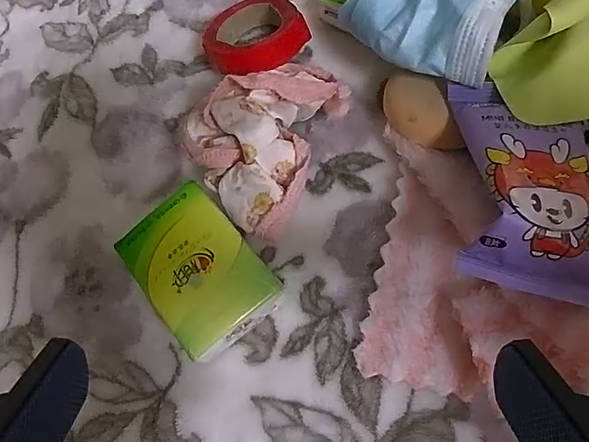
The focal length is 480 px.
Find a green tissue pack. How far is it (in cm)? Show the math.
Pixel: (200, 274)
Edge pixels: (151, 306), (242, 234)
Span in pixels = √((242 − 151)² + (306 − 234)²) = 116 px
Physical span ≈ 4.7 cm
Distance from the camera = focal length × physical span / span in pixels = 480 × 4.7 / 116 = 19.4 cm
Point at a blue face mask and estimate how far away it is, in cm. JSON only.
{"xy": [428, 11], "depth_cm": 19.0}
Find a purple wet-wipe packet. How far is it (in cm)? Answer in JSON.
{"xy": [534, 208], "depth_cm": 14.7}
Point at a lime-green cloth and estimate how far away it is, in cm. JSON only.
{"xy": [573, 42], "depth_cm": 17.7}
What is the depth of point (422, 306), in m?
0.191
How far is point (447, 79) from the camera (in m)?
0.198
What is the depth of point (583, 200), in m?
0.150
